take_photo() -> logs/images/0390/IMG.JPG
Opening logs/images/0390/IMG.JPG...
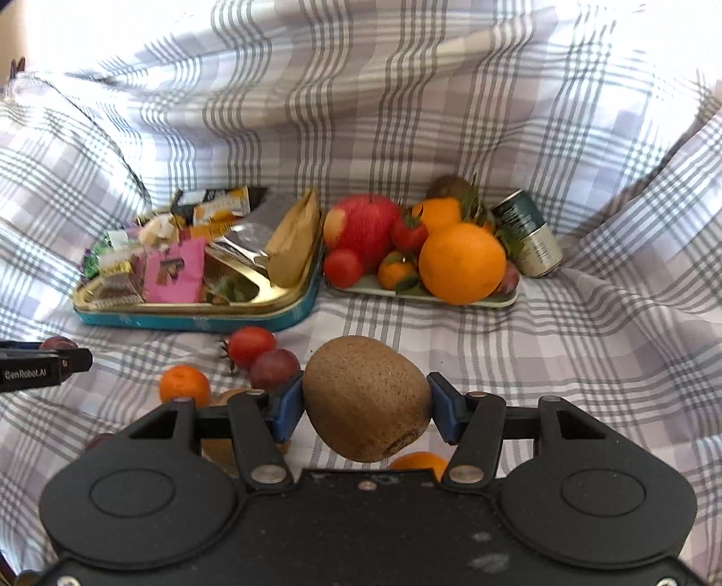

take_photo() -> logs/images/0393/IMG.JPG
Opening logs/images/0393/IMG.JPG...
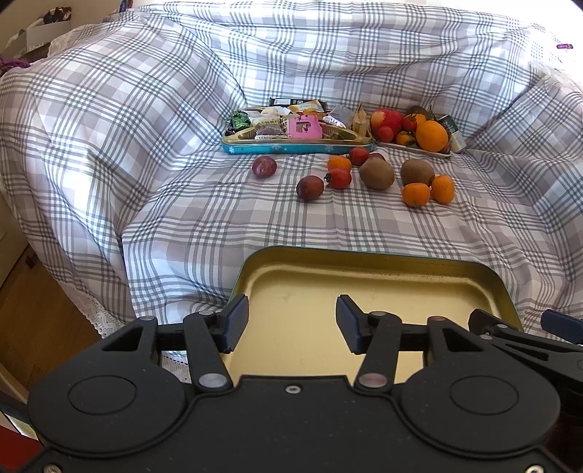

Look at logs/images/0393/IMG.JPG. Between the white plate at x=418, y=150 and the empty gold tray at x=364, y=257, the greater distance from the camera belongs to the white plate.
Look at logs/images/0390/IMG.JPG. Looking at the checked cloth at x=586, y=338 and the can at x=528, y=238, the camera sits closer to the checked cloth.
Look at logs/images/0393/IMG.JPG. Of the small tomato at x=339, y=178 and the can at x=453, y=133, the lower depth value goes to the small tomato.
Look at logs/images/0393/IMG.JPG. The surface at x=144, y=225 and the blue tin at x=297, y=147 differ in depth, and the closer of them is the surface at x=144, y=225.
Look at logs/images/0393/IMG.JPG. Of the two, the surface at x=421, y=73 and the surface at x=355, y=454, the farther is the surface at x=421, y=73.
